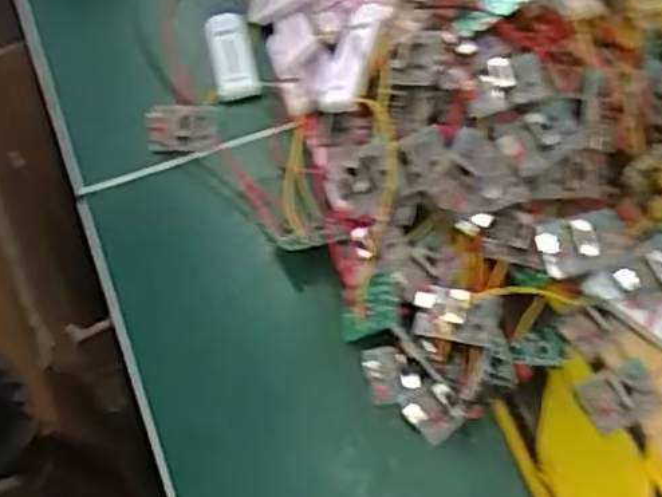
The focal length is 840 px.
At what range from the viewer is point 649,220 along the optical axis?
39.4 centimetres

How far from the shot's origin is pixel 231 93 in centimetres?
48.2

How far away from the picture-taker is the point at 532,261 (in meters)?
0.389

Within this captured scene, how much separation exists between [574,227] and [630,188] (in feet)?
0.109

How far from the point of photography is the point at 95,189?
1.492 feet

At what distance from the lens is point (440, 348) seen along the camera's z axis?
38.8 centimetres

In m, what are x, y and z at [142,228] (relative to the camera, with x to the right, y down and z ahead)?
(-0.097, -0.010, 0.448)

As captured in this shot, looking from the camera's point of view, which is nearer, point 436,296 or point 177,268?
point 436,296

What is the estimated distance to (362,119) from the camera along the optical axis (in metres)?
0.419

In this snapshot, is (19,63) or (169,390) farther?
(19,63)

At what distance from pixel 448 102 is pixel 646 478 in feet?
0.641

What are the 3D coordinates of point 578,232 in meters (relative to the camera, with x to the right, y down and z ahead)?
(0.113, -0.007, 0.379)

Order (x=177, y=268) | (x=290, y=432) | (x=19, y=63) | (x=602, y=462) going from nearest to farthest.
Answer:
(x=602, y=462)
(x=290, y=432)
(x=177, y=268)
(x=19, y=63)

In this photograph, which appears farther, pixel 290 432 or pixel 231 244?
pixel 231 244

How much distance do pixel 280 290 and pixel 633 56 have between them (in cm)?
21.3

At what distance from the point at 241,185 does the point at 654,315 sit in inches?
8.60

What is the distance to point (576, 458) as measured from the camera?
0.361 meters

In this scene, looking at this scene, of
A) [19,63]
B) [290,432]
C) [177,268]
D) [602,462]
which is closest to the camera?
[602,462]

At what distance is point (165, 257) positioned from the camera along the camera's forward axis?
17.40 inches

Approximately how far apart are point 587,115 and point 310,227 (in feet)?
0.479

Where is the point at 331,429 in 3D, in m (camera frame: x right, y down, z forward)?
(0.000, 0.086, 0.395)

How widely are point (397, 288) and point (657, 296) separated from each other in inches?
4.74

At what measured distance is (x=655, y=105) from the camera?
0.405m
